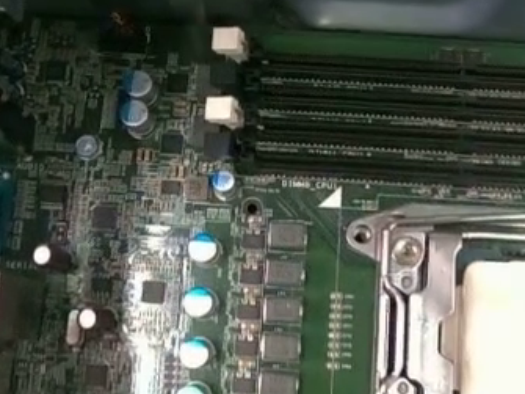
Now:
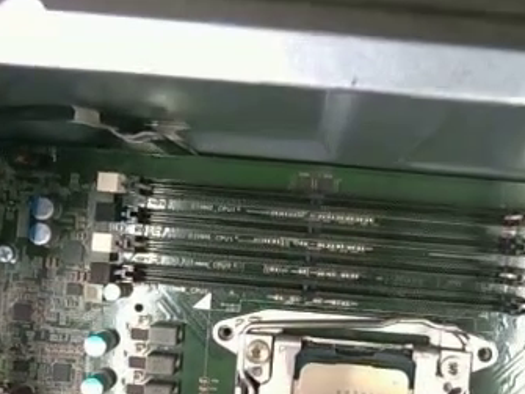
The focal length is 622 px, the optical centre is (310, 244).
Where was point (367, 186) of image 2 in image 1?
[523, 58]
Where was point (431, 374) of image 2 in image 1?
out of view
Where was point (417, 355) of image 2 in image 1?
out of view
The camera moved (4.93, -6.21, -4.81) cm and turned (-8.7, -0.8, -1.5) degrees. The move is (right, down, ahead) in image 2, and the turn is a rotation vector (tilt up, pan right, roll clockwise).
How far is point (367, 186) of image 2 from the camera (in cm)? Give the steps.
Same point in image 1: (523, 58)
Lens distortion: small
Without the rotation = (523, 58) rotated by (8.7, 0.8, 1.5) degrees = (552, -46)
Disparity in y = -46 - 186 = -232 px
Pixels from centre = -46 - 244 = -290 px
Depth = (focal length * move down - pixels from centre * move ahead) / disparity = (622 * (-6.21) - (-290) * (-4.81)) / (-232) = (-3862.62 - 1394.9) / (-232) = -5257.52 / (-232) = 22.7 cm
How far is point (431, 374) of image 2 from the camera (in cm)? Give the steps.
Same point in image 1: out of view, so can't triangulate
Depth by eye ≈ 22.2 cm
